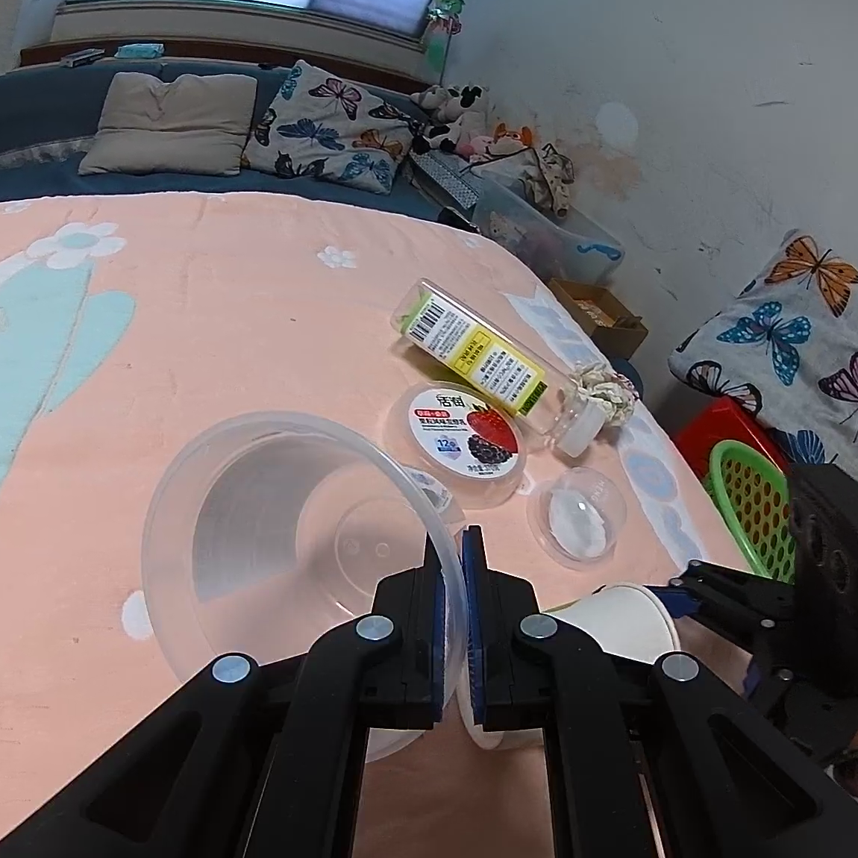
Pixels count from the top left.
Could you tell me how long the plastic bottle located at (521, 382) is in the real world? (in mm) Just the number.
168

Which one is less deep in the scene, the green basket located at (748, 489) or the red stool located at (724, 418)?
green basket

Quick check: width of the plastic bottle located at (521, 382)? (in mm) Just the number.
42

How far off is the plastic bottle located at (521, 382) from the red stool located at (724, 418)? (in mm) Just the number.
662

